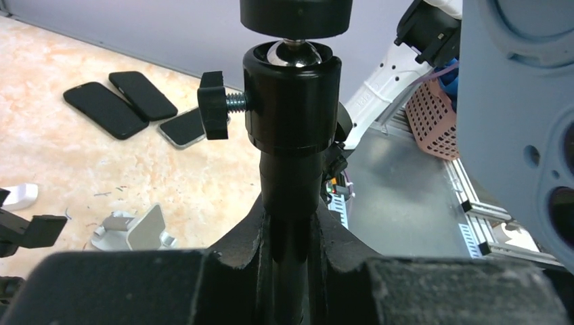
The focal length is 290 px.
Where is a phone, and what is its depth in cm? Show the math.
Position in the image: (90, 97)
Endpoints: (76, 86), (137, 132)
Apparent span = √((137 - 76)² + (132 - 86)²) = 76 px
Actual span ≈ 15.6 cm
Distance from the camera = focal length × actual span / apparent span = 290 × 15.6 / 76 = 59.5 cm
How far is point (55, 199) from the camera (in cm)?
44.4
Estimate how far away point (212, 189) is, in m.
0.556
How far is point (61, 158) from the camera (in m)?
0.485
